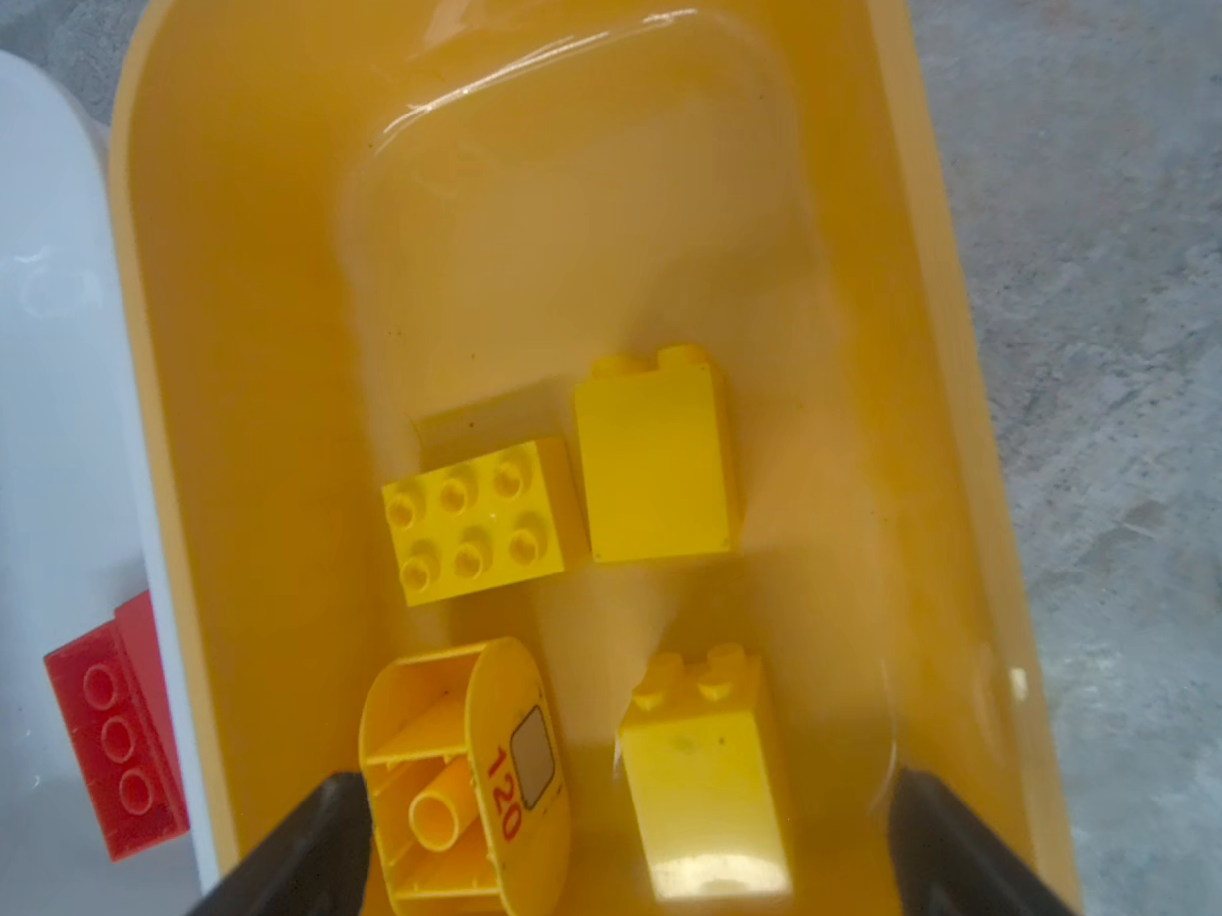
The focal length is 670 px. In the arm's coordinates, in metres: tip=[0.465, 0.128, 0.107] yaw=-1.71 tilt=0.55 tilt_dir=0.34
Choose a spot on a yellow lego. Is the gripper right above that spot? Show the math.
Yellow lego: pixel (696, 729)
Where the gripper would land: (709, 648)
Error right in the picture: about -0.001 m
Error up in the picture: about -0.010 m
Picture right, in the arm's axes = (cos(yaw), sin(yaw)) = (cos(-1.71), sin(-1.71)) = (-0.139, -0.990)
Picture up, in the arm's axes = (-sin(yaw), cos(yaw)) = (0.990, -0.139)
Move = error right * picture right + error up * picture up = -0.001 * (-0.139, -0.990) + (-0.010) * (0.990, -0.139) = (-0.010, 0.002) m
New position = tip + move = (0.465, 0.128) + (-0.010, 0.002) = (0.455, 0.130) m
Distance to move = sqrt((-0.010)^2 + 0.002^2) = 0.010 m
Lined up (within 0.02 m)? 0.010 < 0.02, so yes
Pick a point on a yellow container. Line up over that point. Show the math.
Yellow container: pixel (524, 98)
Where the gripper would land: (709, 648)
Error right in the picture: about -0.053 m
Error up in the picture: about 0.138 m
Picture right, in the arm's axes = (cos(yaw), sin(yaw)) = (cos(-1.71), sin(-1.71)) = (-0.139, -0.990)
Picture up, in the arm's axes = (-sin(yaw), cos(yaw)) = (0.990, -0.139)
Move = error right * picture right + error up * picture up = -0.053 * (-0.139, -0.990) + 0.138 * (0.990, -0.139) = (0.144, 0.033) m
New position = tip + move = (0.465, 0.128) + (0.144, 0.033) = (0.609, 0.161) m
Distance to move = sqrt(0.144^2 + 0.033^2) = 0.148 m
Lined up to begin with (within 0.02 m)? 0.148 >= 0.02, so no
